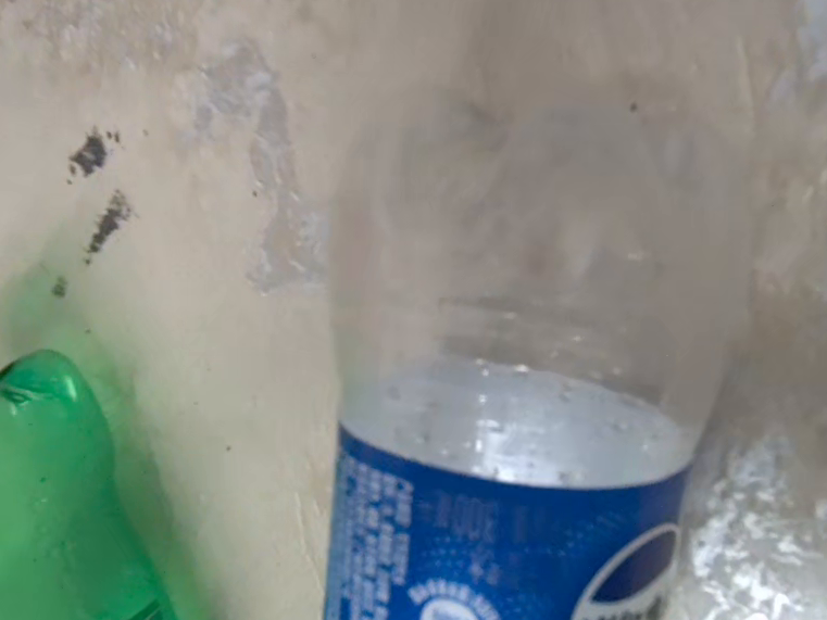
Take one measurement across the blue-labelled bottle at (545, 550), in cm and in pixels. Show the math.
Real span ~ 5.4 cm
Edge pixels: (330, 540), (684, 558)
Span in pixels = sqrt((684 - 330)**2 + (558 - 540)**2) = 354 px
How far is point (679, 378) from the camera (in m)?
0.136
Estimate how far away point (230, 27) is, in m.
0.170
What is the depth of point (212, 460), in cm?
19.6
